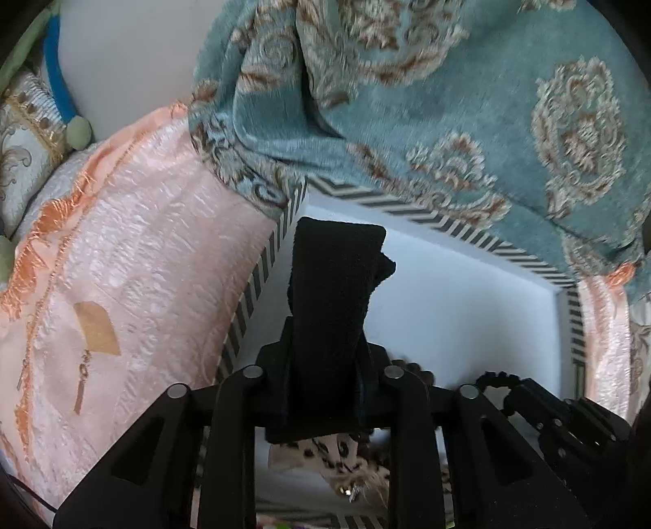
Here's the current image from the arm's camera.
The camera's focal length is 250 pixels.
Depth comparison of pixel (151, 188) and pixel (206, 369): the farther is pixel (151, 188).
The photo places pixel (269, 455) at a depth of 11.0 centimeters.
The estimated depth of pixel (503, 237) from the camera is 22.6 centimeters.
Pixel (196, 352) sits 13.4 centimeters from the camera.
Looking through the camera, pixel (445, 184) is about 22.2 centimeters away.
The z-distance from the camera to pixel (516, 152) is 19.5 centimeters.
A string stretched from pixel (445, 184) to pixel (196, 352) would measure 25.8 centimeters.
